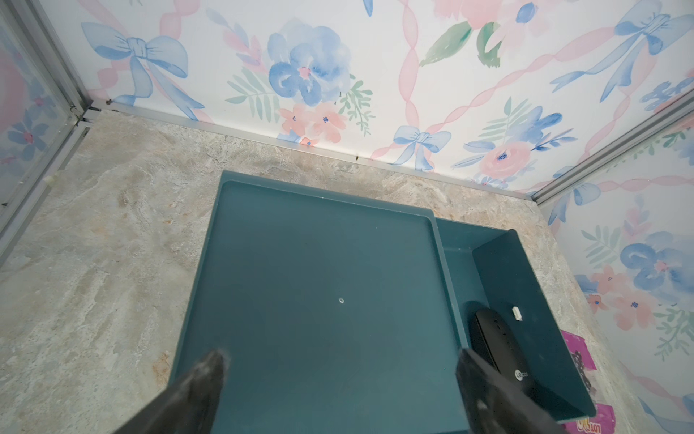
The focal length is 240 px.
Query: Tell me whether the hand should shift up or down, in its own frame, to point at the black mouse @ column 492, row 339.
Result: Down
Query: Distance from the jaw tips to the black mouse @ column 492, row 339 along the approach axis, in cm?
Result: 12.7cm
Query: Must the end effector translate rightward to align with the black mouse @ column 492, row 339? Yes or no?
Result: Yes
